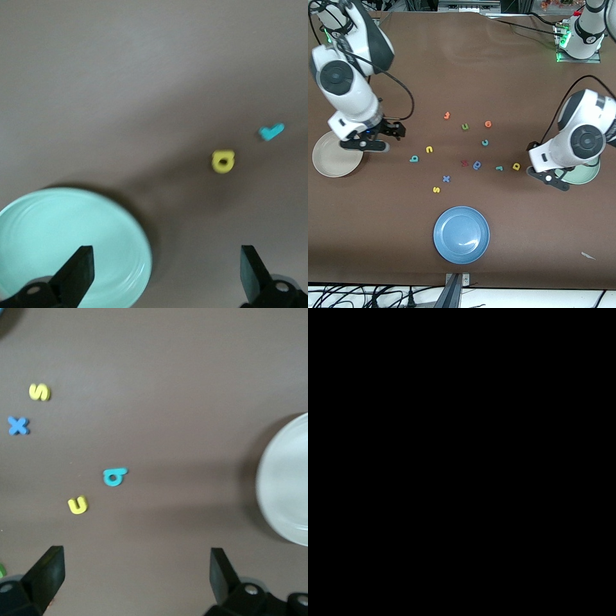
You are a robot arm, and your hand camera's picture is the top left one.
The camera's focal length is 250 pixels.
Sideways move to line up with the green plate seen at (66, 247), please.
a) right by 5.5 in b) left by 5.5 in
b)
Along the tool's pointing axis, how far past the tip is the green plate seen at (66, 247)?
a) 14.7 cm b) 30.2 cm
a)
